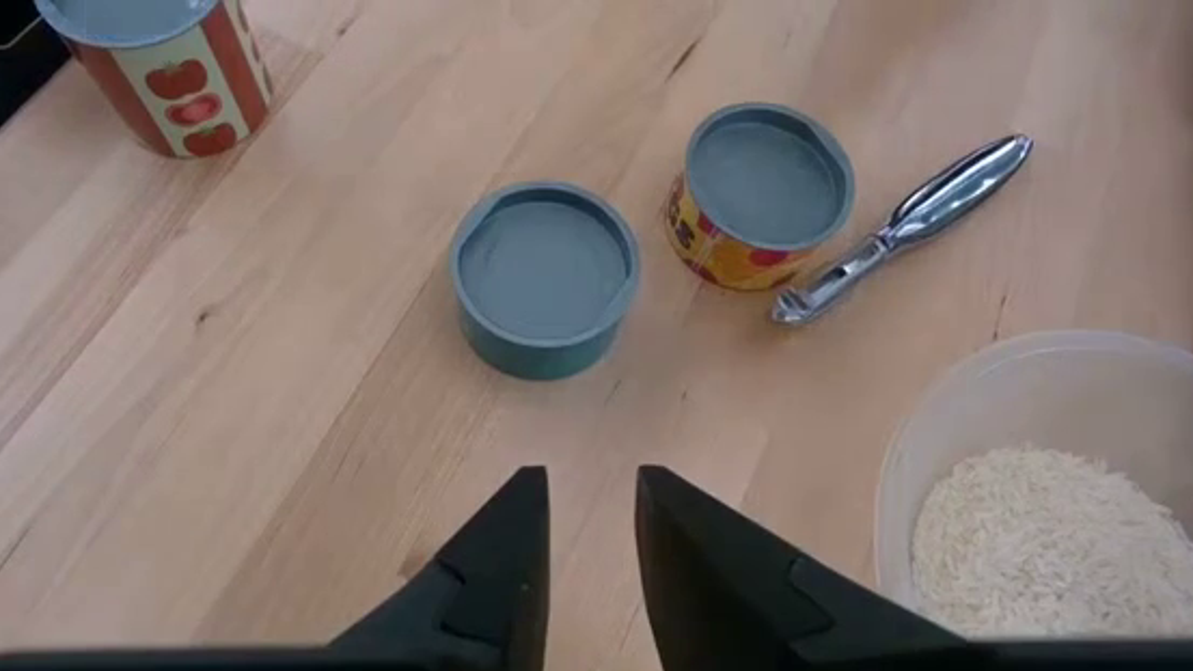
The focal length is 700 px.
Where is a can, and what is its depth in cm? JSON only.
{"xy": [762, 193], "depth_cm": 25.8}
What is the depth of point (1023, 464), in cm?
24.7
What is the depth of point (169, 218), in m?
0.272
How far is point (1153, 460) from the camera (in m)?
0.243
